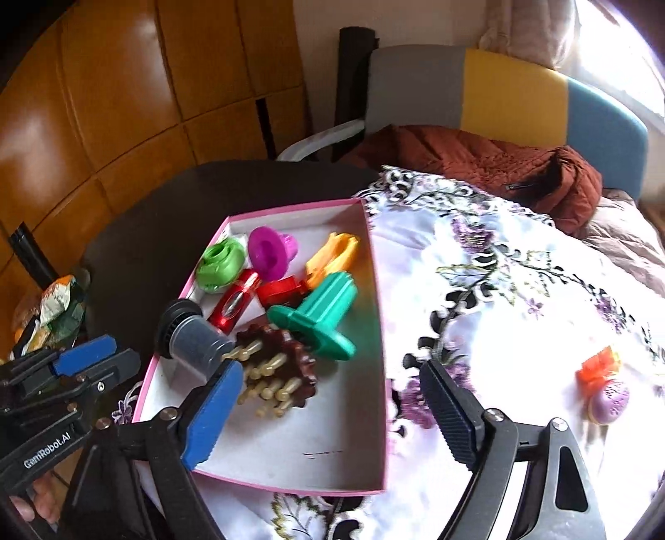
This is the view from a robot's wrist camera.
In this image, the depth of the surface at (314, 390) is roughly 0.150 m.
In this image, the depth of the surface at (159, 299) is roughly 0.274 m.
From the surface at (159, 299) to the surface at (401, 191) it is 0.368 m.
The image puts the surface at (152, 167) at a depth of 0.672 m.
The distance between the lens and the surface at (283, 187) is 0.432 m.
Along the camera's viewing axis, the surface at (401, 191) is 0.349 m out.
